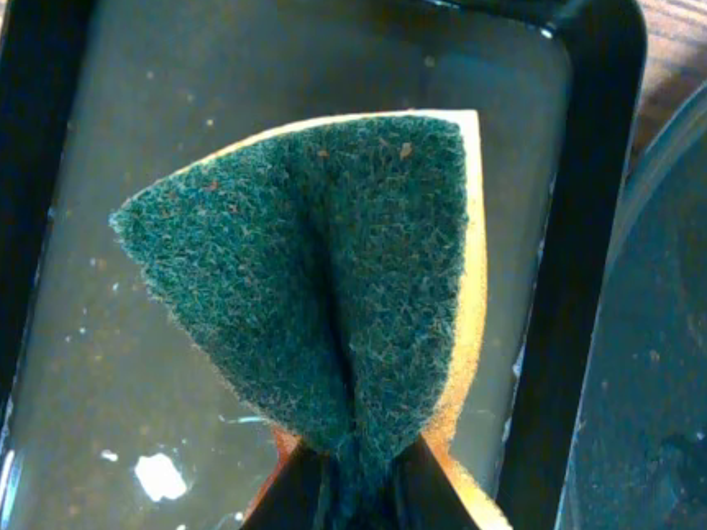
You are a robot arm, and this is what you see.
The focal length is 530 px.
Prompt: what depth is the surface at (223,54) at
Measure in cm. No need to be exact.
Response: About 19 centimeters from the camera.

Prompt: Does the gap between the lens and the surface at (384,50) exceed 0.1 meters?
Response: Yes

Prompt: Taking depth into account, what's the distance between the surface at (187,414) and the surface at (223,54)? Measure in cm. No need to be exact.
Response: ~13 centimeters

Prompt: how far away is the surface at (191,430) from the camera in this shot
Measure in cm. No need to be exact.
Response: Estimated at 19 centimeters.

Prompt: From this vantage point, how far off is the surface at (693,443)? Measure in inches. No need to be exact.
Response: Roughly 8 inches from the viewpoint.

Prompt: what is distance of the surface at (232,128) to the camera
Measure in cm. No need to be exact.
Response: 19 centimeters or so.

